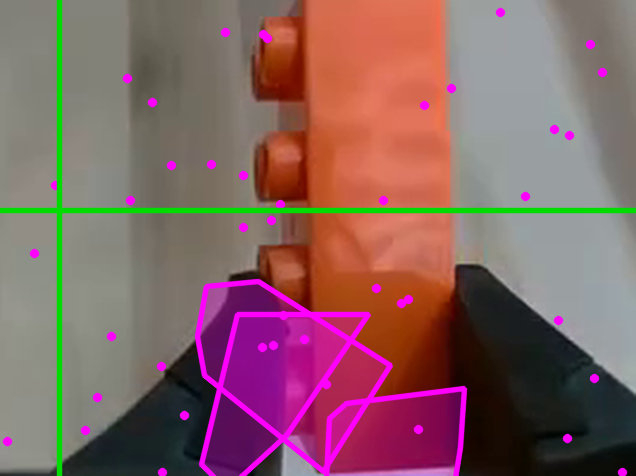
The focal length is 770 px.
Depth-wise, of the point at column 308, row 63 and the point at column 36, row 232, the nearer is the point at column 308, row 63.
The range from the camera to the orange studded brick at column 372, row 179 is 4.0 inches.
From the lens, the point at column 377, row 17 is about 4.0 inches away.
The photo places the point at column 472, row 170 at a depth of 11.5 inches.
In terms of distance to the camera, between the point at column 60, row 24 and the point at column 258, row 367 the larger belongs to the point at column 60, row 24.
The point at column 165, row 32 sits 11.6 inches from the camera.
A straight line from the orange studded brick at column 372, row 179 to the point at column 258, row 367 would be 1.3 inches long.
